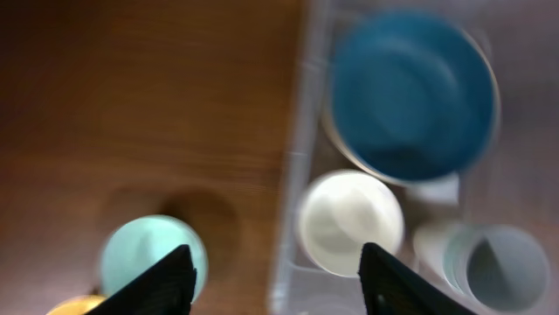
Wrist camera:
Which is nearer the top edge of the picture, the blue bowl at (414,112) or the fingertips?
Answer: the blue bowl at (414,112)
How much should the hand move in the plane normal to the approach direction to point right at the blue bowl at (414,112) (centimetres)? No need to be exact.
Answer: right 17 cm; down 4 cm
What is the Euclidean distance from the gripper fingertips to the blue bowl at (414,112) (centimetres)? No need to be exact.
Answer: 34 cm
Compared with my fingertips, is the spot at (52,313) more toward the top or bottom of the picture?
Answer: bottom
